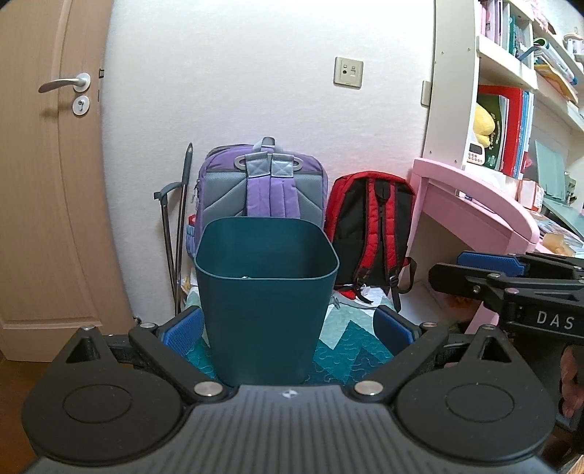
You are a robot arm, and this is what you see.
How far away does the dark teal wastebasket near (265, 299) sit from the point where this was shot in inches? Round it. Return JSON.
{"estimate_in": 15}
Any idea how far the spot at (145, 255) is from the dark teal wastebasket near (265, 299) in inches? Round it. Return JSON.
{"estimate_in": 25}
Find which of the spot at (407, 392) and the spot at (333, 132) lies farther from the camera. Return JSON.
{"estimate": "spot at (333, 132)"}
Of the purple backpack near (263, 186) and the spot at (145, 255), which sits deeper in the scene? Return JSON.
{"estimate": "spot at (145, 255)"}
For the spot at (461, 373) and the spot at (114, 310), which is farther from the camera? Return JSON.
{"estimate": "spot at (114, 310)"}
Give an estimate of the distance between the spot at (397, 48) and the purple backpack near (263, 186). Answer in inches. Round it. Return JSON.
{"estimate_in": 24}
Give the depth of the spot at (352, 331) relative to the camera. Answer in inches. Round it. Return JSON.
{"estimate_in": 26}
